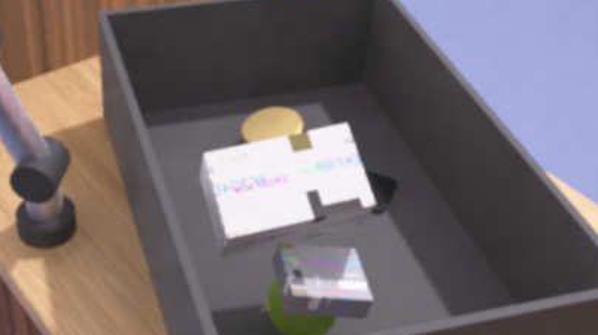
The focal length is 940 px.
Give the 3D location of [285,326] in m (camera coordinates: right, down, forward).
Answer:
(-0.015, 0.165, 0.989)

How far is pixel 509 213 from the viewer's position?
1081 millimetres

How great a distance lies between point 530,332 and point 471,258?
27.0 centimetres

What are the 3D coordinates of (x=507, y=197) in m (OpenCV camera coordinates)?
(0.230, 0.032, 1.078)

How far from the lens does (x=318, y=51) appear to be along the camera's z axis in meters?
1.35

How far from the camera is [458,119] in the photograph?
115.6 centimetres

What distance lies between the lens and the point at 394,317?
1.06 m

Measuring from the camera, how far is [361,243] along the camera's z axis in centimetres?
115.2

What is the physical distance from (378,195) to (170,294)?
0.35 metres

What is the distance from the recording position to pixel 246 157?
94.5 cm

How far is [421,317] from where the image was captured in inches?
42.08

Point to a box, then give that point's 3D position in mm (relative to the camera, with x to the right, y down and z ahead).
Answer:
(321, 282), at (21, 113, 948)

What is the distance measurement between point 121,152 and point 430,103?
1.301 ft

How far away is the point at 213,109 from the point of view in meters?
1.34
